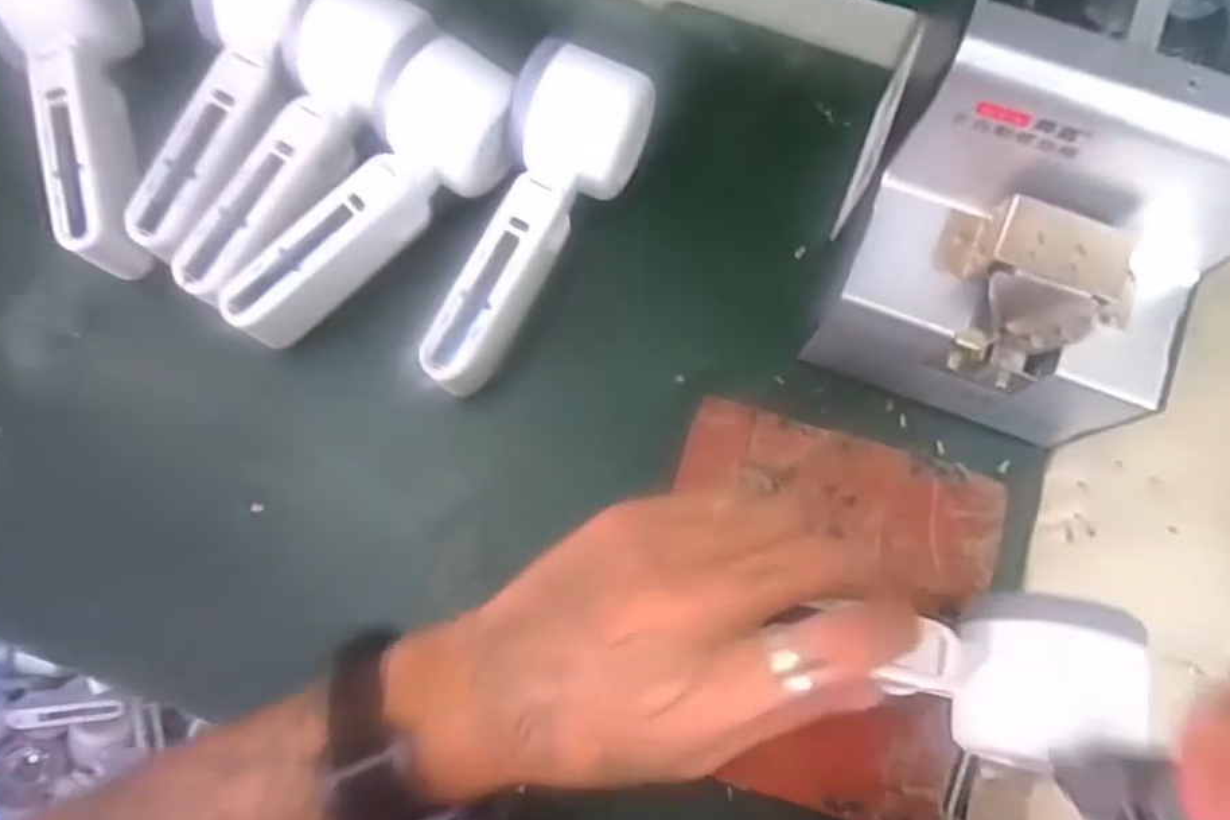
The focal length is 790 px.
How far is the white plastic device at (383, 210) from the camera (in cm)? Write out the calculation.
Opposite edges: (496, 65), (268, 347)
Physical size ≈ 16.6 cm
Size in the image = √((496 − 268)² + (347 − 65)²) = 363 px
Depth = focal length × physical size / size in the image = 790 × 16.6 / 363 = 36.1 cm
